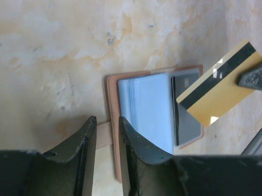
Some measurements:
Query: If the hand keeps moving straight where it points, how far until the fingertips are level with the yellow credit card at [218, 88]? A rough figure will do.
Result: roughly 4 centimetres
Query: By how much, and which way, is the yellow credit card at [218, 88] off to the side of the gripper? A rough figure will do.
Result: right: 12 centimetres
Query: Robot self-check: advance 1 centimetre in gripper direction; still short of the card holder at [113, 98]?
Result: yes
